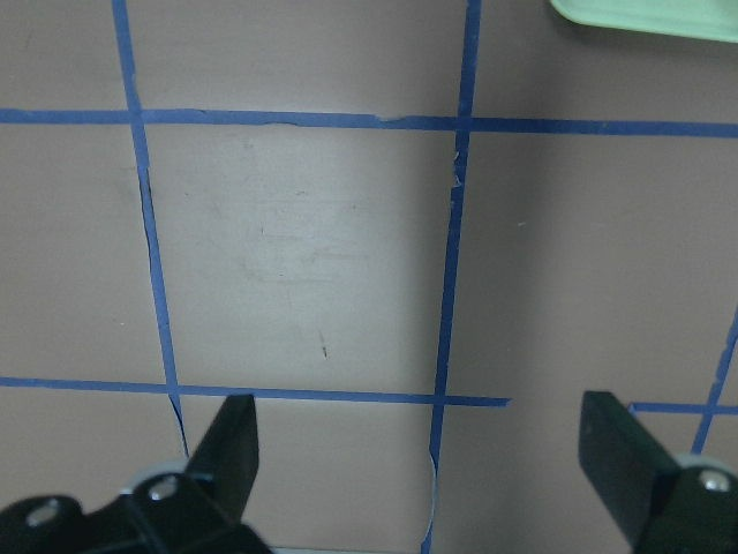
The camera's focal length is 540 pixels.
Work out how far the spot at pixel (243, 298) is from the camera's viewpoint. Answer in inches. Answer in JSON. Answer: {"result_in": 17.4}
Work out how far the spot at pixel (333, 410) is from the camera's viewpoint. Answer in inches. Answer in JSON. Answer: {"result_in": 19.0}
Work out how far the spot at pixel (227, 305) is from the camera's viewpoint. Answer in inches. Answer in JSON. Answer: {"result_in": 17.5}
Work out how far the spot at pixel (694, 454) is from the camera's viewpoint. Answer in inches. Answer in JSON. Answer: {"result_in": 19.3}
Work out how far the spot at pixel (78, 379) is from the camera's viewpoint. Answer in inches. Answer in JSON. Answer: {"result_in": 18.8}
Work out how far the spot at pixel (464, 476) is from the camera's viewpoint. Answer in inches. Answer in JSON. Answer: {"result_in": 20.0}
